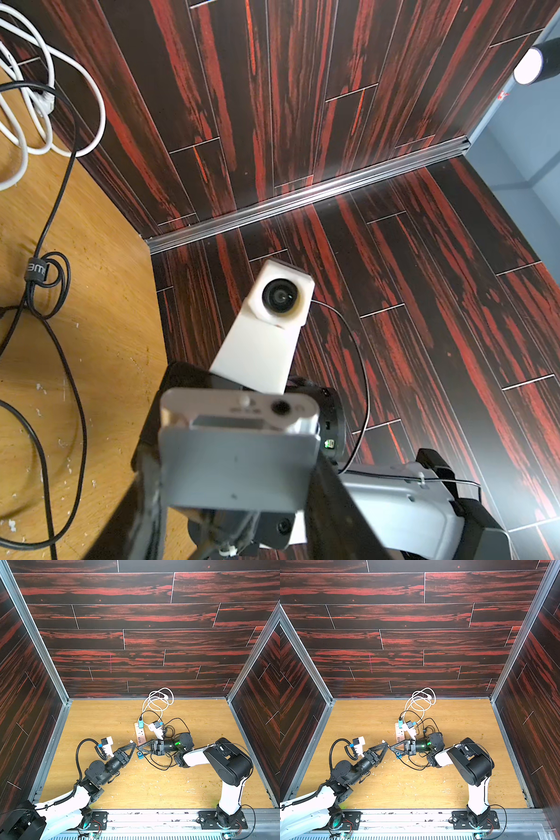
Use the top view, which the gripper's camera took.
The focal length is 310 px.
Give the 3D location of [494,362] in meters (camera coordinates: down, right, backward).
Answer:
(0.173, 0.465, -0.785)

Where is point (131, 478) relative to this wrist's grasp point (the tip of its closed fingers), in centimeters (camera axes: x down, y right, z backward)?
(21.8, -20.0, -32.8)

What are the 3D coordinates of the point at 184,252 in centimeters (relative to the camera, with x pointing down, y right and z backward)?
(-7.3, -27.7, -87.3)

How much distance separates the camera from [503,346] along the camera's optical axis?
79.8cm

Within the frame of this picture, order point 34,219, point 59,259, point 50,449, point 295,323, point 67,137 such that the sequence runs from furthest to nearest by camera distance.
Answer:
point 67,137 → point 59,259 → point 34,219 → point 50,449 → point 295,323

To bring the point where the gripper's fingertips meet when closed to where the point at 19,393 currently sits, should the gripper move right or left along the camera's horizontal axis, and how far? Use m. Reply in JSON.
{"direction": "left", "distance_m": 0.233}

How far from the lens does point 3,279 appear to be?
279 mm

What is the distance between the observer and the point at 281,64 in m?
0.554

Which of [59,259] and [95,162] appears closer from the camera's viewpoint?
[59,259]

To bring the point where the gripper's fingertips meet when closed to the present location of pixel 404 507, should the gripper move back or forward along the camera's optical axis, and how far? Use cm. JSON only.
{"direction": "forward", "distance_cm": 21.0}

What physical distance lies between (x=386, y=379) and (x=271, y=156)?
21.70 inches

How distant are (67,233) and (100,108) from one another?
0.691 ft

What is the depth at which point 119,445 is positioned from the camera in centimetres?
41.9

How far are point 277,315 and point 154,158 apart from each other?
57.5cm

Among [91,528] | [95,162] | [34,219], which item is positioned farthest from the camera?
[95,162]

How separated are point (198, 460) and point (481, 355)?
85.7cm

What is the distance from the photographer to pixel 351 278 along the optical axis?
85.1cm

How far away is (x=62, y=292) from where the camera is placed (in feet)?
1.140

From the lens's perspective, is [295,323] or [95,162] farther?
[95,162]

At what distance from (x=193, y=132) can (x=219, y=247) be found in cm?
33.5

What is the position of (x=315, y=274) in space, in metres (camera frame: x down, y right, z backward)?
(-0.014, 0.087, -0.854)

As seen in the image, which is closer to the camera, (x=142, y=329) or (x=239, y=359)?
(x=239, y=359)

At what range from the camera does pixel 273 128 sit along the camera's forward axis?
678 mm

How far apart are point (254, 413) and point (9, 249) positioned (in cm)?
36.5

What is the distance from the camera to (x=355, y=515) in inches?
2.90

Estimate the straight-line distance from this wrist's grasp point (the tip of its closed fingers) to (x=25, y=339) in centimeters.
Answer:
31.7

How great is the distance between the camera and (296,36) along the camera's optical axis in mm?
521
